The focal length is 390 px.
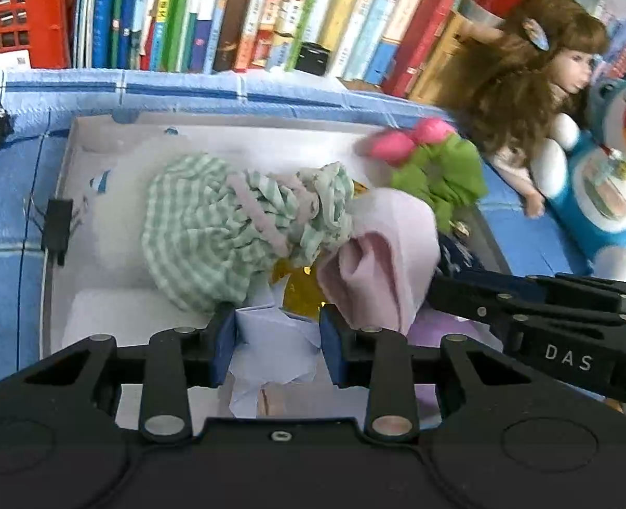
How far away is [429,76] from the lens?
1.337ft

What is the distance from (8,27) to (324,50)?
321mm

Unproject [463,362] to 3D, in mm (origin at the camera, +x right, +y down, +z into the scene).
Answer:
(36, 26, 85)

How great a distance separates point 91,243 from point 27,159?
10.0 cm

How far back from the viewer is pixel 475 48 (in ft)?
1.157

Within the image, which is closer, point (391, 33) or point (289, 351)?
point (289, 351)

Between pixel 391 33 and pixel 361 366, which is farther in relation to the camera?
pixel 391 33

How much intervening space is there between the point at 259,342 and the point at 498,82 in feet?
1.225

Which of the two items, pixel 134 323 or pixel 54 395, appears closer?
pixel 54 395

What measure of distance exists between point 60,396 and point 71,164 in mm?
198

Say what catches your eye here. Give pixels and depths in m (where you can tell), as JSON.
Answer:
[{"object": "pink cloth", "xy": [388, 265]}, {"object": "white box", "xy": [210, 133], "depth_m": 0.260}, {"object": "green checked pouch", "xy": [221, 224]}, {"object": "doll", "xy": [527, 89], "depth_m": 0.342}, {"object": "crumpled white tissue", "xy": [269, 348], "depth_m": 0.140}]

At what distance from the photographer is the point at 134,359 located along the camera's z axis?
87 mm

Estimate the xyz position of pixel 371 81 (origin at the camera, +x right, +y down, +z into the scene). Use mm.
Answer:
(74, -205, 430)

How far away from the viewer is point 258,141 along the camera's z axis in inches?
10.86

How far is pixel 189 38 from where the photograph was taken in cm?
30.3

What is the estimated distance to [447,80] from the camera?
402mm

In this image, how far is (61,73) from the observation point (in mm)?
235

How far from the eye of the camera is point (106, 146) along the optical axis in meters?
0.230
